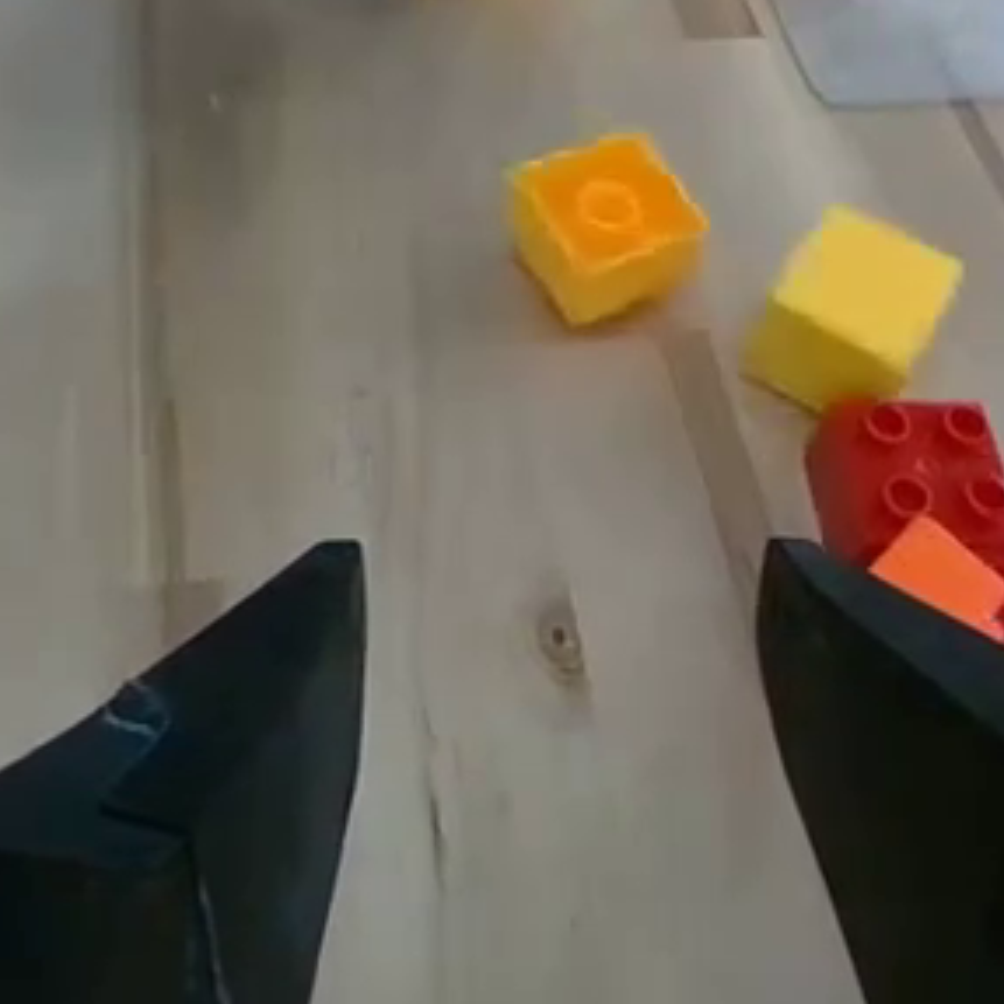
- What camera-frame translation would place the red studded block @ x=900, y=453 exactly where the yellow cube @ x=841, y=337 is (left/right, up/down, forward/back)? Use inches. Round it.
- Left: 0 inches / up: 1 inch / forward: 0 inches.
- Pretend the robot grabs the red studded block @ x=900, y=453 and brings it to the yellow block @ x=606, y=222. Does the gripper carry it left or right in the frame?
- Left.
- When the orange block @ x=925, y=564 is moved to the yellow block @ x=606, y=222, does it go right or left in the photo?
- Left.
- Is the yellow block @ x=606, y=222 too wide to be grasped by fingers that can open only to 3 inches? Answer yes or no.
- No.
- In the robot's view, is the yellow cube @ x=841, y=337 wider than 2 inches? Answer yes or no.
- No.
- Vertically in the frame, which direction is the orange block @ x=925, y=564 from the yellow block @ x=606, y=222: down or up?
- Down.
